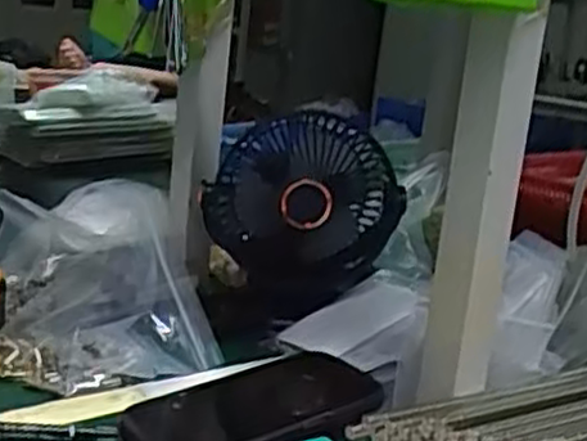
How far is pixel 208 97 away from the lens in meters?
0.746

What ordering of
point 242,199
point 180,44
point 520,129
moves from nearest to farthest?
point 520,129 < point 180,44 < point 242,199

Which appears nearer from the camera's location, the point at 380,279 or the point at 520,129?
the point at 520,129

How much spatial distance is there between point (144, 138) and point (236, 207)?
72.5cm

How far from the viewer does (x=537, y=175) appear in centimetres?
113.4

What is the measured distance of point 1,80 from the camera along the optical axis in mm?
1716

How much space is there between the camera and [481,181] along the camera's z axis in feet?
1.712

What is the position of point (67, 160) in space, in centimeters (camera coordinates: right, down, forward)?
(-34.6, -9.3, 133.4)

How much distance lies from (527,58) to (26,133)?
3.209 feet

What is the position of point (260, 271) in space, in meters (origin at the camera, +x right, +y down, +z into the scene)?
(-0.029, 0.045, 0.770)

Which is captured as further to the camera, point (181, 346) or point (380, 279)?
point (380, 279)

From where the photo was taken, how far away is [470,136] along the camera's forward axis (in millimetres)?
527

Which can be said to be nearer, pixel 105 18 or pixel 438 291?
pixel 438 291

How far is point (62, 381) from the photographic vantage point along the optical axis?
1.971 ft

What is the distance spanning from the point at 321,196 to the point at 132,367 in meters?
0.203

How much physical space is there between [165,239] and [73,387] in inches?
8.47

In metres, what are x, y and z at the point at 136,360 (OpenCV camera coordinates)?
(-0.112, 0.101, 0.627)

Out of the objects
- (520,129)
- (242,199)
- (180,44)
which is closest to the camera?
(520,129)

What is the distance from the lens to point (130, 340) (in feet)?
2.082

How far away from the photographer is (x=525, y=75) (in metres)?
0.515

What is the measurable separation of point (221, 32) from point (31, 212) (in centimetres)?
21.1

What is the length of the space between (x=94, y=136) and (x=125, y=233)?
65.4 centimetres

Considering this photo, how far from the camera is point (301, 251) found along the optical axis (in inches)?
29.76
